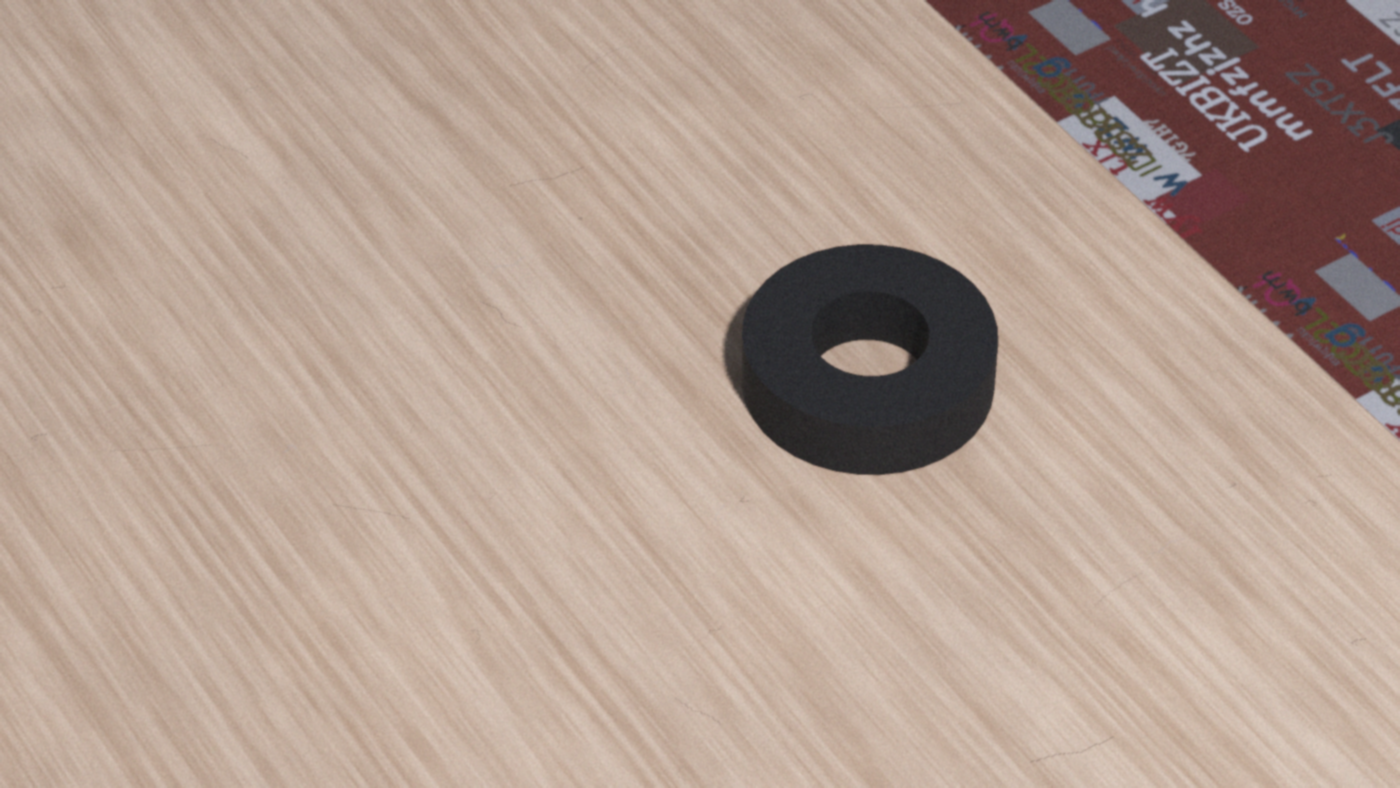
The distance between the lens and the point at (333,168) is 1034 millimetres.
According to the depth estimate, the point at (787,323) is 963 millimetres from the camera.
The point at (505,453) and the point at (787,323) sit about 84 millimetres from each other.
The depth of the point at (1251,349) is 982 millimetres.
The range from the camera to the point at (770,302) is 969 millimetres.
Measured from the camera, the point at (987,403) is 960 millimetres away.
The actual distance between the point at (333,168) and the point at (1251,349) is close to 269 millimetres.
